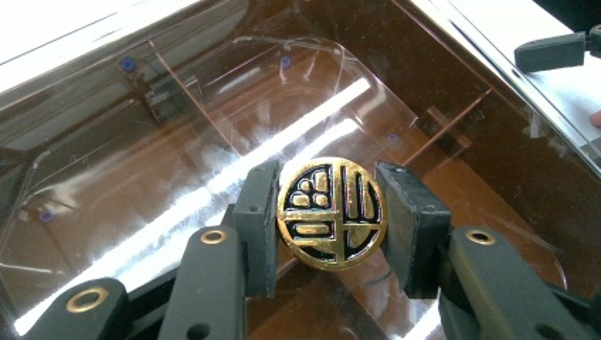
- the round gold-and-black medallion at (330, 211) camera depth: 89 mm
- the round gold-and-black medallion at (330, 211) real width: 32 mm
